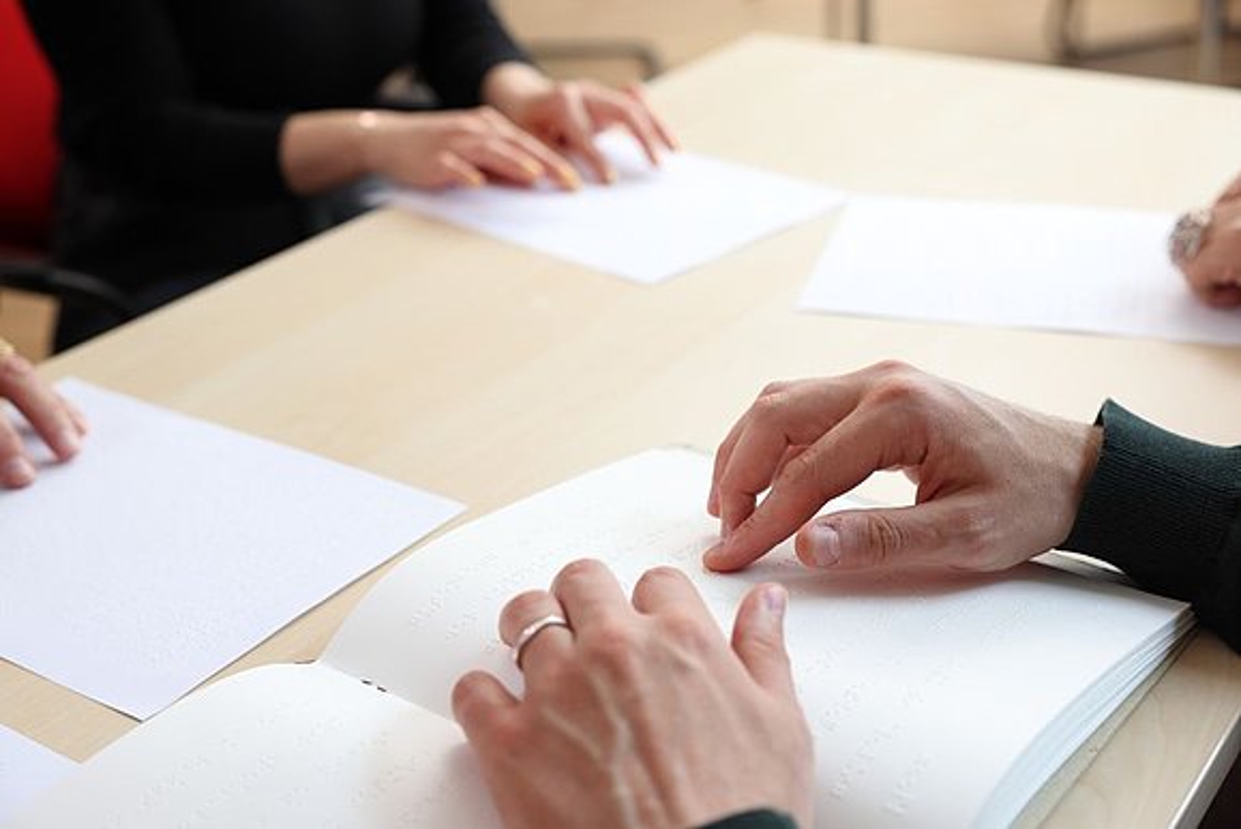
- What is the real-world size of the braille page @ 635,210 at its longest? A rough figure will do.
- Around 0.3 meters
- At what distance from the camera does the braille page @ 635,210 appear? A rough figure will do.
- Around 1.7 meters
